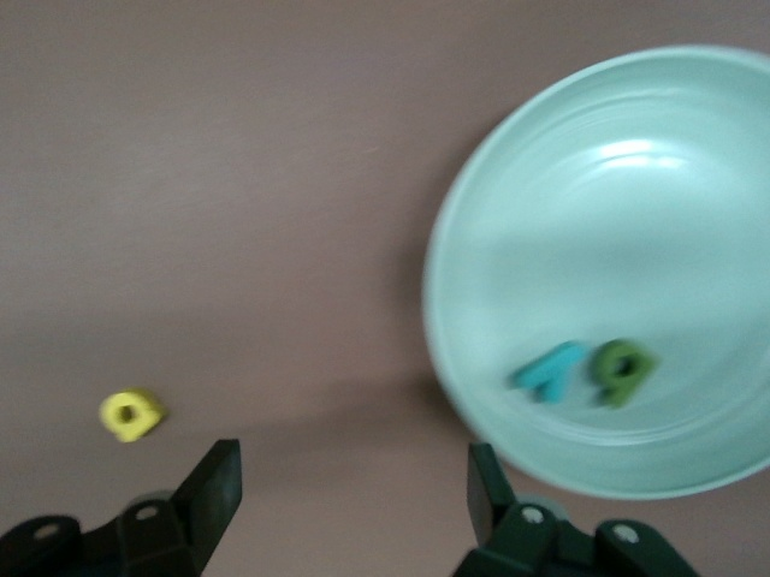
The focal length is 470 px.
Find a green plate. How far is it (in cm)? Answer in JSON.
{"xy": [674, 216], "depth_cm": 21.4}
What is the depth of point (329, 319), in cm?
23.7
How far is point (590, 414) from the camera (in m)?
0.23
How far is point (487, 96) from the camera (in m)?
0.21
